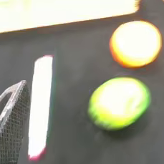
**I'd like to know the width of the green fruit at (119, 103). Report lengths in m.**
roughly 0.082 meters

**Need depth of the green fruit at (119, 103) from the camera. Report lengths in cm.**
roughly 28.7 centimeters

